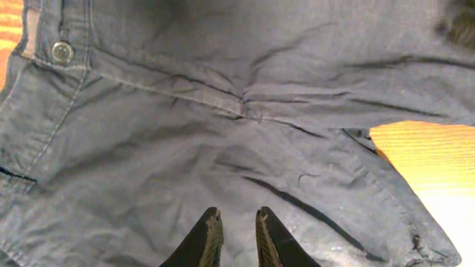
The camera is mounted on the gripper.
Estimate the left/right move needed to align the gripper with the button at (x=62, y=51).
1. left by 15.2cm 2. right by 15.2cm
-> 1. left by 15.2cm
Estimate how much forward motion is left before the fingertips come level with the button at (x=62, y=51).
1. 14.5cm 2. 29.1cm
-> 1. 14.5cm
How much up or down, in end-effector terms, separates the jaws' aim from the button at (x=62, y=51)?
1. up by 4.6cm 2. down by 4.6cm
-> 1. up by 4.6cm
